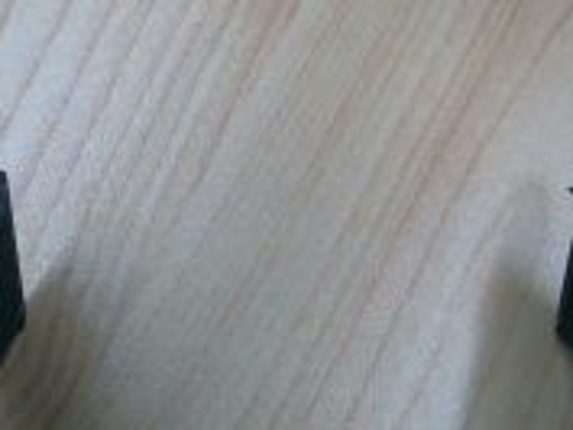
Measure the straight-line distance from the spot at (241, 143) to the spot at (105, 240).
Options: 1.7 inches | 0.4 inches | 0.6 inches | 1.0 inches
1.0 inches

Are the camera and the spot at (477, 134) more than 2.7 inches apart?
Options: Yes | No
Yes

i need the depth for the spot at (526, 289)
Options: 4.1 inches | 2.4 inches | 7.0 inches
4.1 inches

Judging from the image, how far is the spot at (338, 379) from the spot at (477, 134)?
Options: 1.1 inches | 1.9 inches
1.9 inches

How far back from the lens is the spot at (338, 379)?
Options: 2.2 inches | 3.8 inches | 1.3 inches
3.8 inches

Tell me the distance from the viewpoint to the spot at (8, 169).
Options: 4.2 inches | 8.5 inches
4.2 inches

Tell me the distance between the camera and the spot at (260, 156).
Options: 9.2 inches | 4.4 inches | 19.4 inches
4.4 inches

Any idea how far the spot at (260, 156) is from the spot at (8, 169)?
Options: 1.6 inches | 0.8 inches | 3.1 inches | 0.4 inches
1.6 inches

